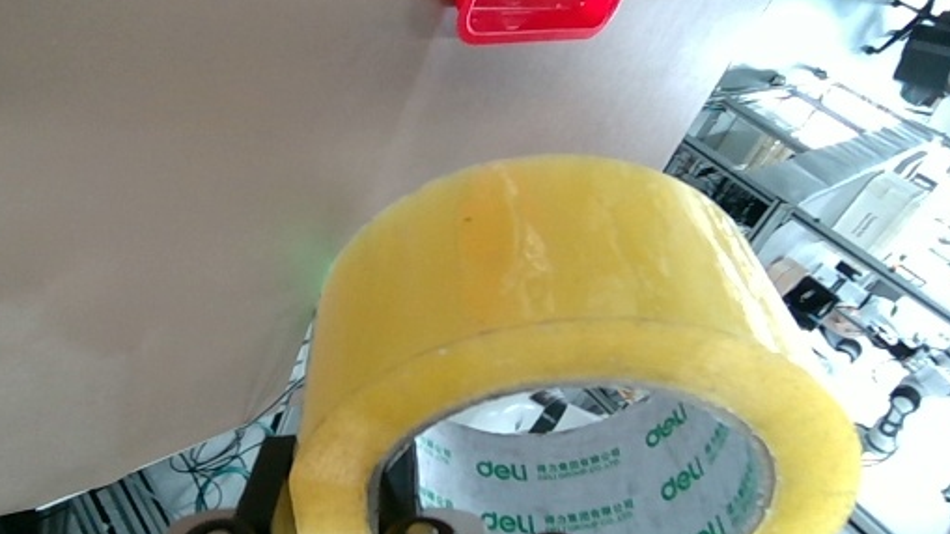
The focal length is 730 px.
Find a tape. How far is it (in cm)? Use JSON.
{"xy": [572, 271], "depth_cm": 11.6}
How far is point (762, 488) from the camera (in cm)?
13.8
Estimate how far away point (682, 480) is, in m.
0.169
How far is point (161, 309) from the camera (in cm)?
72.5
